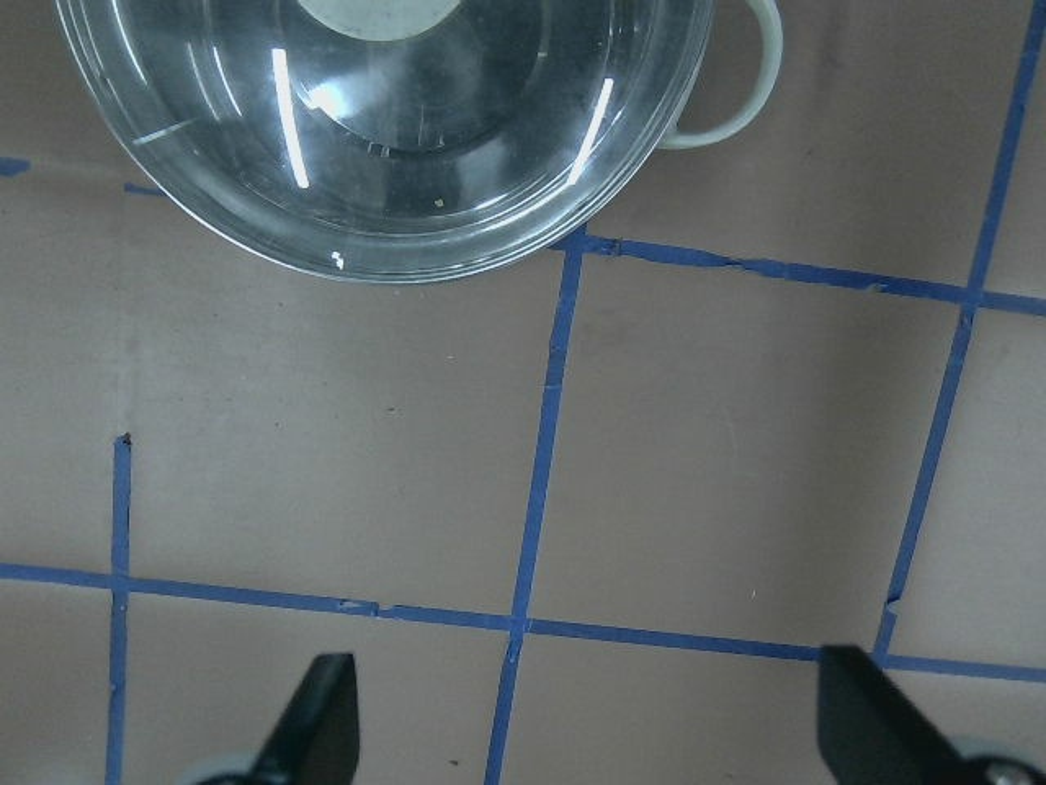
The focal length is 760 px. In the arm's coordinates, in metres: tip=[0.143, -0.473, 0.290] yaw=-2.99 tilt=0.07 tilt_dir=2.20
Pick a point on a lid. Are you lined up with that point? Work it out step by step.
Lid: pixel (386, 115)
Where the gripper would land: (532, 415)
Gap right in the image ~ -0.073 m
Gap up in the image ~ 0.163 m
Image right, in the arm's axes = (cos(yaw), sin(yaw)) = (cos(-2.99), sin(-2.99)) = (-0.989, -0.151)
Image up, in the arm's axes = (-sin(yaw), cos(yaw)) = (0.151, -0.989)
Move = gap right * image right + gap up * image up = -0.073 * (-0.989, -0.151) + 0.163 * (0.151, -0.989) = (0.097, -0.150) m
Target = tip + move = (0.143, -0.473) + (0.097, -0.150) = (0.240, -0.623) m
Distance to move = sqrt(0.097**2 + (-0.150)**2) = 0.179 m
Lined up (within 0.02 m)? 0.179 >= 0.02, so no
